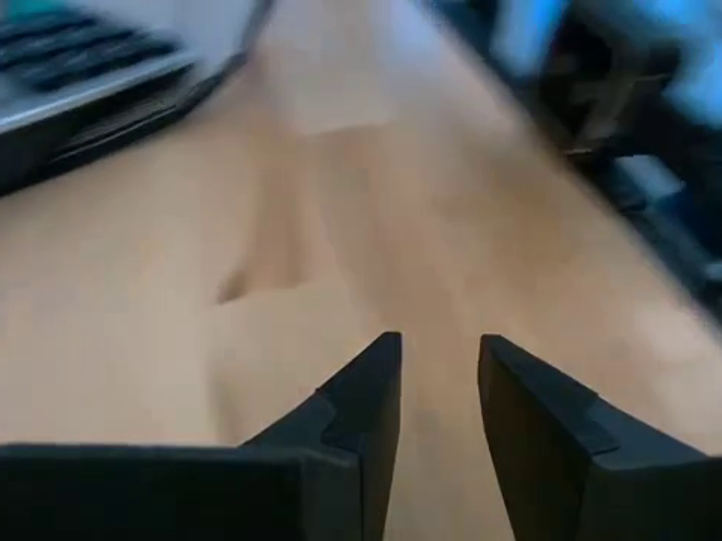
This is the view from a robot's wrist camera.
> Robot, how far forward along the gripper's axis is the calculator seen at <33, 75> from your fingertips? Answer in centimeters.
Approximately 9.2 cm
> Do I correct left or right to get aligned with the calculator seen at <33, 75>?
Left
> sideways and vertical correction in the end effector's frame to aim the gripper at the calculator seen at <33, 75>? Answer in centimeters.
Left: 14.2 cm / up: 6.4 cm
